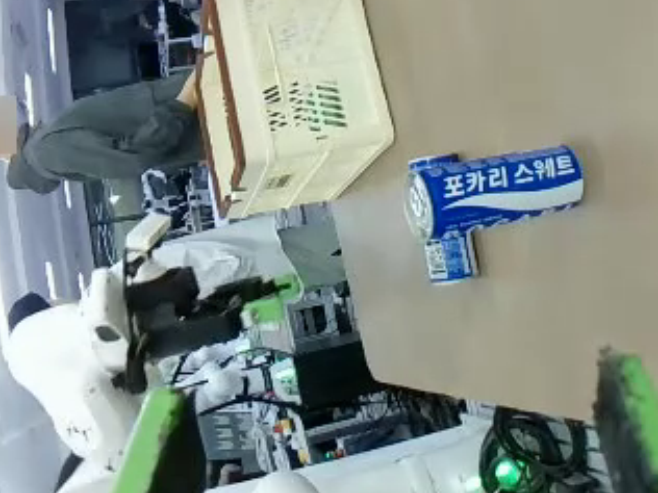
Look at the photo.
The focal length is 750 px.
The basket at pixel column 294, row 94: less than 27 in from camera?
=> No.
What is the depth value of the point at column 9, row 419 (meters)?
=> 4.704 m.
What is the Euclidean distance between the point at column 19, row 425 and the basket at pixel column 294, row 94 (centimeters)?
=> 480.4 cm.
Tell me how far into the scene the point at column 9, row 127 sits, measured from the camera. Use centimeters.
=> 217.0 cm.
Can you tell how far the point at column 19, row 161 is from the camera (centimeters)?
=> 214.0 cm.
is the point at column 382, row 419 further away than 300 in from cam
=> No.
